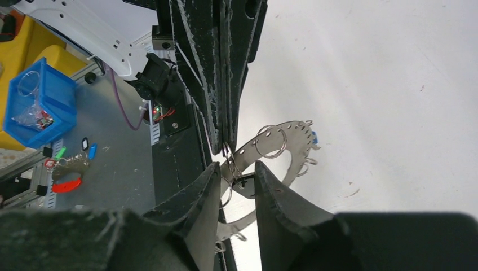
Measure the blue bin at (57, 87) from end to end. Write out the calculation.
Real size ≈ 24.5 cm
Edges: (15, 138), (65, 75)
Size in pixels = sqrt((65 - 15)^2 + (138 - 75)^2) = 80 px
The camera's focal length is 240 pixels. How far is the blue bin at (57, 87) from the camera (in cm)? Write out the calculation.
Distance = focal length * real size / size in pixels = 240 * 24.5 / 80 = 73.5 cm
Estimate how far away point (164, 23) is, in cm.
17.8
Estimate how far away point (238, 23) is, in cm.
13.1
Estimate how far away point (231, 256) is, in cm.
43.3
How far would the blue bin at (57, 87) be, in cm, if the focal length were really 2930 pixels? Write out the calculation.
Distance = focal length * real size / size in pixels = 2930 * 24.5 / 80 = 897.3 cm
